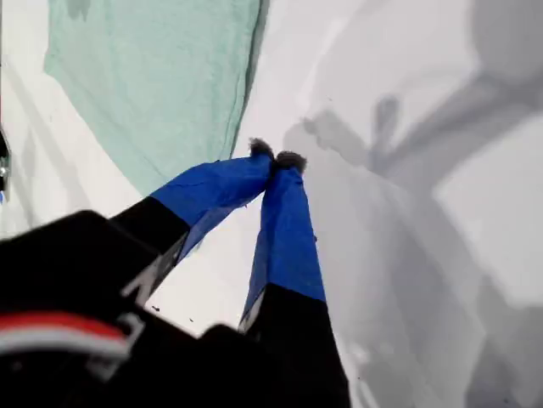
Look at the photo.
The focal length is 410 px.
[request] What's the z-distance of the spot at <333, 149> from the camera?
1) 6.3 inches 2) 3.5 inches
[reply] 1)
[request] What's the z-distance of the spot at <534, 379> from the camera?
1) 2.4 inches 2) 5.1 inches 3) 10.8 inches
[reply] 2)
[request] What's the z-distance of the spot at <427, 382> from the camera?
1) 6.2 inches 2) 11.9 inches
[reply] 1)
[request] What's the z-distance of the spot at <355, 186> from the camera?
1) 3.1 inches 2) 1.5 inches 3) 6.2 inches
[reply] 3)
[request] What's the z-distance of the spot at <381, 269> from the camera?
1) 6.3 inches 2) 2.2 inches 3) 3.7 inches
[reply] 1)
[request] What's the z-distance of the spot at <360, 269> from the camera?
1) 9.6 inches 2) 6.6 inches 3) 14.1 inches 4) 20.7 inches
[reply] 2)
